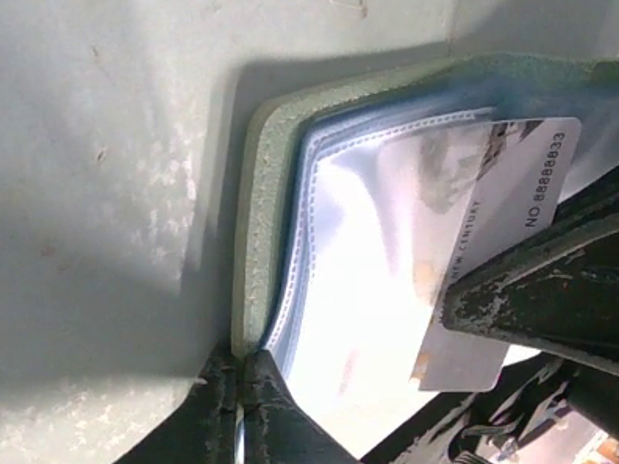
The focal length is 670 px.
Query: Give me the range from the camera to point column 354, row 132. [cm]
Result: about 13.0 centimeters
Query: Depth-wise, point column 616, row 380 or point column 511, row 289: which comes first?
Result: point column 511, row 289
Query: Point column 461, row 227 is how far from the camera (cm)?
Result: about 16.9 centimeters
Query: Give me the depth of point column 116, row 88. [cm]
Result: about 9.3 centimeters
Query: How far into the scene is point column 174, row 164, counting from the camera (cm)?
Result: about 10.8 centimeters
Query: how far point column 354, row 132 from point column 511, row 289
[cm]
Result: about 6.8 centimeters
